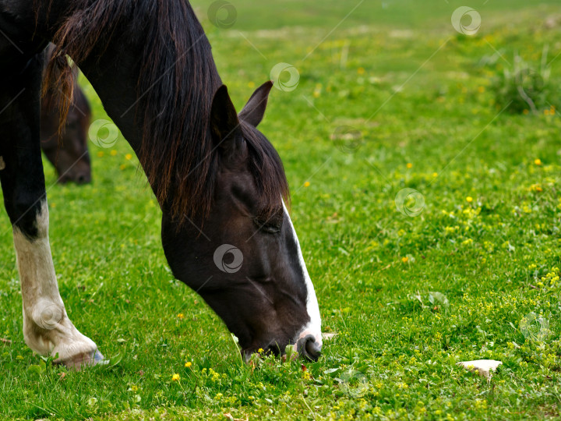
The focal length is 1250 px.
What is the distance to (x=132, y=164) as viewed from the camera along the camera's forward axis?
21.0 metres

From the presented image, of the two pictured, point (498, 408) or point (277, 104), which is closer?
point (498, 408)

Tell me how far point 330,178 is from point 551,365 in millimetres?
10316

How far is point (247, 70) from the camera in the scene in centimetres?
3265

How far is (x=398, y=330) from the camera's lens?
8.27 meters

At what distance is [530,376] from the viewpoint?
6.55 meters

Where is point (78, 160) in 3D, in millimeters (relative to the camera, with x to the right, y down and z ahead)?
(-2995, -733, 18513)

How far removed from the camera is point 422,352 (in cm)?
756

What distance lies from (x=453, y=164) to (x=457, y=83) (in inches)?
447

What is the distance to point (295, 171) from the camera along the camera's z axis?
18.1 metres

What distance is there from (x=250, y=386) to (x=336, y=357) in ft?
3.23

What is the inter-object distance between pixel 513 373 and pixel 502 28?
34.1 metres

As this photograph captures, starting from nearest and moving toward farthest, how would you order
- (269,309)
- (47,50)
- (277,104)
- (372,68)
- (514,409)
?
(514,409) → (269,309) → (47,50) → (277,104) → (372,68)

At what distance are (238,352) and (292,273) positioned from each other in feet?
2.51

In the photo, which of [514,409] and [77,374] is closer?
[514,409]

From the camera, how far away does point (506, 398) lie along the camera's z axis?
242 inches

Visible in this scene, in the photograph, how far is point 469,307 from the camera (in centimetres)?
847

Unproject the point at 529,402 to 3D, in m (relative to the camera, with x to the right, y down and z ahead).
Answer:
(1.20, 0.93, 6.04)

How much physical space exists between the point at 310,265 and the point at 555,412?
5391 millimetres

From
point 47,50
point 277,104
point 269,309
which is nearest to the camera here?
point 269,309

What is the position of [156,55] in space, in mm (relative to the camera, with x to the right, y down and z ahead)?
(-663, -825, 6672)

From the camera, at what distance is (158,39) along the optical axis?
21.9ft

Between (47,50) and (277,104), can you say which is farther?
(277,104)
